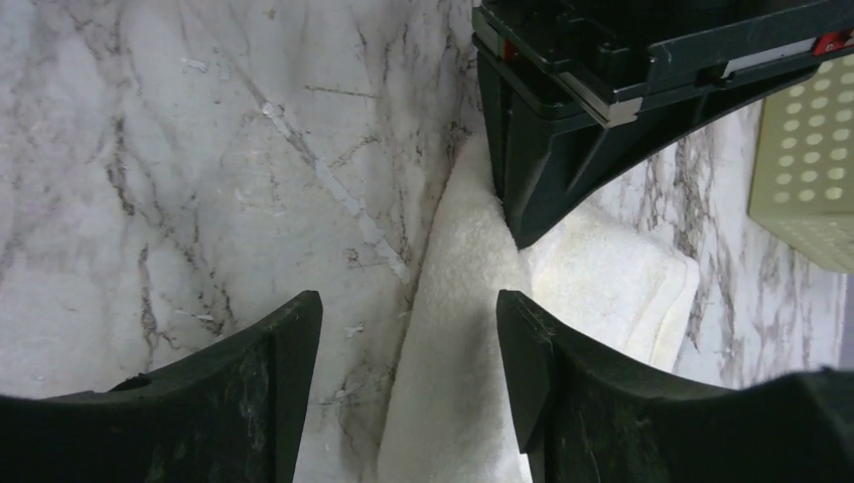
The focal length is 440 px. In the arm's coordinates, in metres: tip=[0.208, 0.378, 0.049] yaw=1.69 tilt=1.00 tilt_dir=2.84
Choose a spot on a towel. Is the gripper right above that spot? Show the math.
Towel: at (449, 437)
Spot straight below the gripper: (366, 289)
Offset right in the picture ≈ 0.020 m
Offset up in the picture ≈ -0.055 m
Picture right, in the arm's axes = (cos(yaw), sin(yaw)) = (cos(1.69), sin(1.69)) = (-0.119, 0.993)
Picture up, in the arm's axes = (-sin(yaw), cos(yaw)) = (-0.993, -0.119)
Move = offset right × picture right + offset up × picture up = 0.020 × (-0.119, 0.993) + (-0.055) × (-0.993, -0.119) = (0.052, 0.026) m
New position = tip + move = (0.208, 0.378) + (0.052, 0.026) = (0.260, 0.404) m
Distance to move = √(0.052² + 0.026²) = 0.058 m
Lined up (within 0.02 m)? 0.058 ≥ 0.02, so no
